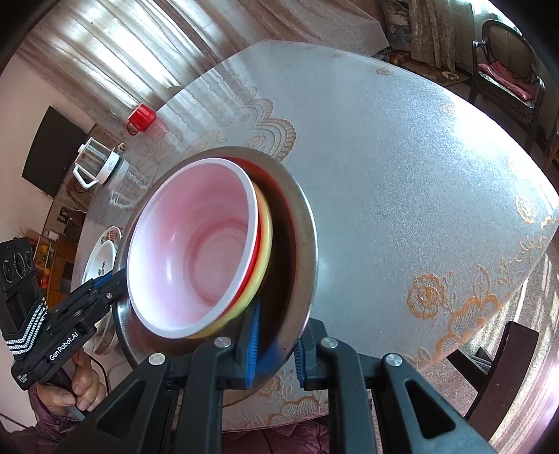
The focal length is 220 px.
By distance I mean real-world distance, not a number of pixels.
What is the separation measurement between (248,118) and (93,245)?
504mm

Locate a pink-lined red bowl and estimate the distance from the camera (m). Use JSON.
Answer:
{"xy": [189, 251], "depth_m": 0.162}

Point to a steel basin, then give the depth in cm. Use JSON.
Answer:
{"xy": [307, 244], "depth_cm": 9.9}

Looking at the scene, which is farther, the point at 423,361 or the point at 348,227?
the point at 348,227

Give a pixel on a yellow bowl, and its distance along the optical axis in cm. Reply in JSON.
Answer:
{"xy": [266, 244], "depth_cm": 10.4}

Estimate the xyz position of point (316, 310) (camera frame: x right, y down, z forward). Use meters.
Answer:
(0.028, 0.045, 0.139)

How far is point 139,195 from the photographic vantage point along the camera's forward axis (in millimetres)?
350

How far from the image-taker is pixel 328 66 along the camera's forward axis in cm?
25.8

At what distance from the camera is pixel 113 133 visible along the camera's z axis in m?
1.353

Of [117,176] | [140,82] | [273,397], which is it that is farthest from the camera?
[140,82]

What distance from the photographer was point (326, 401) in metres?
0.110

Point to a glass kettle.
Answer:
[94,164]

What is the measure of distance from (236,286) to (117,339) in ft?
0.736

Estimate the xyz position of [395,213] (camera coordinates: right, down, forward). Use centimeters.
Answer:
(8.8, -2.2, 13.8)

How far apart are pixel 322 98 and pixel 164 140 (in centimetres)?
37.7

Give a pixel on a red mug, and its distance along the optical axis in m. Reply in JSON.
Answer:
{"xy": [142, 117], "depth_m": 0.555}

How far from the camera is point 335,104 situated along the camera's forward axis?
21.0 cm

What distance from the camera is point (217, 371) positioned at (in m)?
0.063

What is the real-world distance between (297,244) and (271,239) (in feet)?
0.057

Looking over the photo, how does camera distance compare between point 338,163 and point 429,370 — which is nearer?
point 429,370

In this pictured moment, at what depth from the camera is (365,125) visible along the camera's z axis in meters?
0.179

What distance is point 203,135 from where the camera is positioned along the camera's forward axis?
318mm

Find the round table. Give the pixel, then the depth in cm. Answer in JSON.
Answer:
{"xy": [402, 175], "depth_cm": 14.6}
